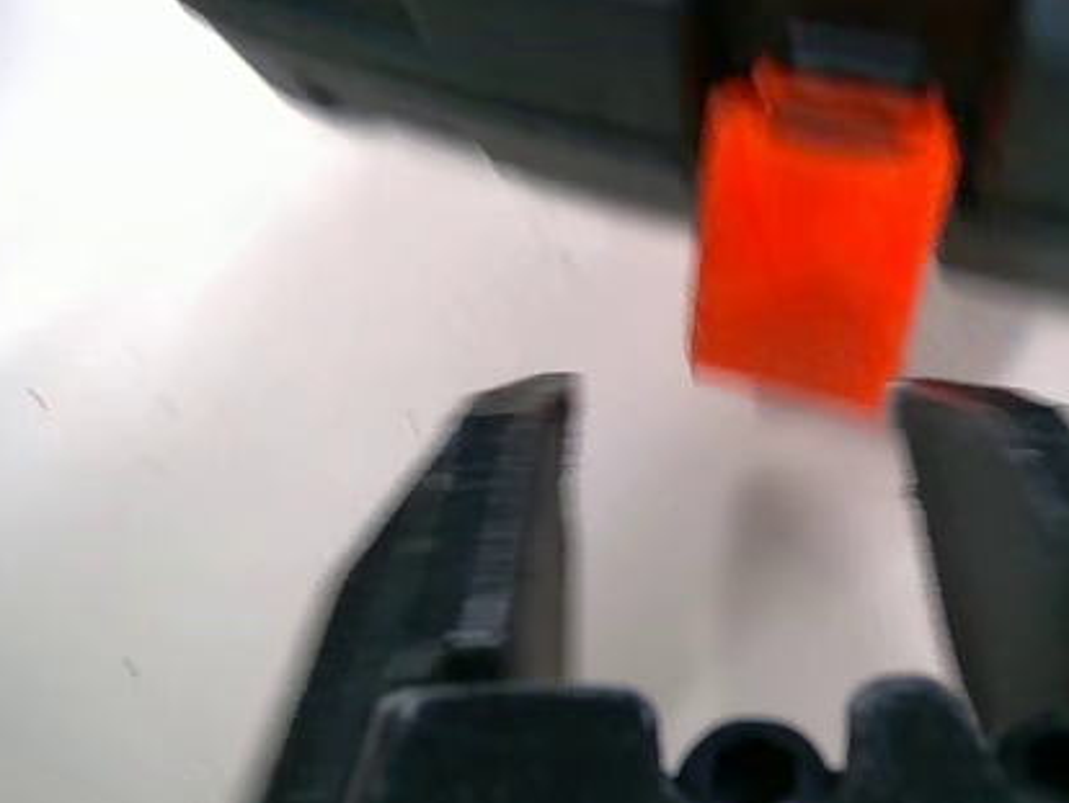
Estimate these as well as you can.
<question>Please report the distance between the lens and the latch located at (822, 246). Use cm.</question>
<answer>about 11.3 centimetres</answer>
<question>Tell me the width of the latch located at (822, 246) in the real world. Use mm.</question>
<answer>about 27 millimetres</answer>
